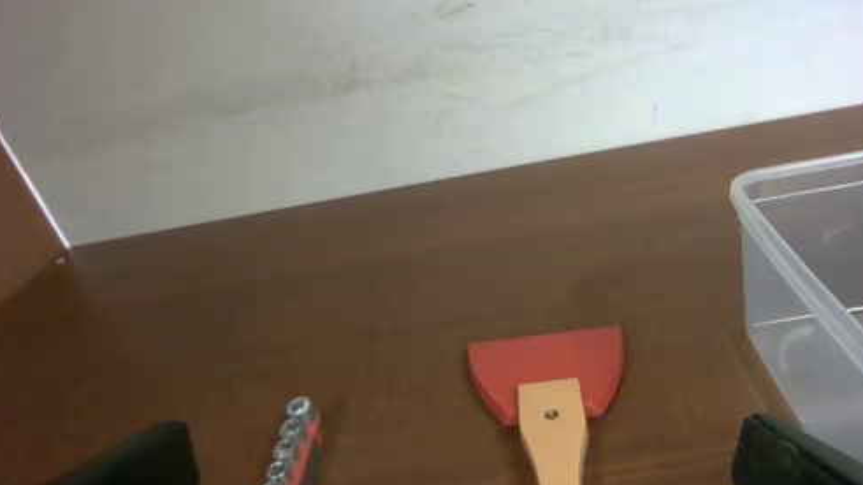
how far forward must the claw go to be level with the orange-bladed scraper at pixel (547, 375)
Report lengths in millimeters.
Roughly 193 millimeters.
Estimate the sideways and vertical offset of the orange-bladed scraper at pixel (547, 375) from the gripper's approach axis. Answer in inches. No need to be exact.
2 inches right, then 6 inches down.
